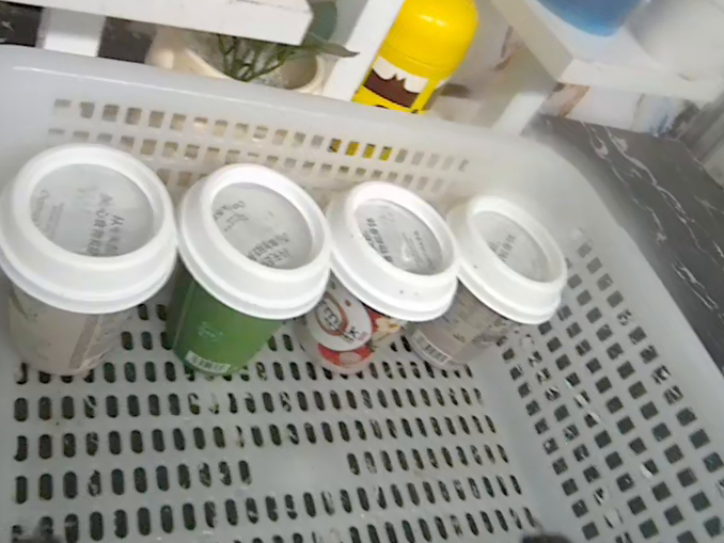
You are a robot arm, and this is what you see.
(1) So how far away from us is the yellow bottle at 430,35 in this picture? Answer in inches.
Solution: Along the camera's viewing axis, the yellow bottle at 430,35 is 17.0 in out.
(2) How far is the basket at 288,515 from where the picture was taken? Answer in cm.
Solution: The estimated depth of the basket at 288,515 from the camera is 30.9 cm.
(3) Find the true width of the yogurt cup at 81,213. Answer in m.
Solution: A grasp on the yogurt cup at 81,213 requires a jaw opening of about 0.063 m.
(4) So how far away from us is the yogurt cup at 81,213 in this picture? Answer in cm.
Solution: The estimated depth of the yogurt cup at 81,213 from the camera is 28.8 cm.
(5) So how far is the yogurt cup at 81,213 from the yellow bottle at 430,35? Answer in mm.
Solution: A straight line from the yogurt cup at 81,213 to the yellow bottle at 430,35 would be 237 mm long.
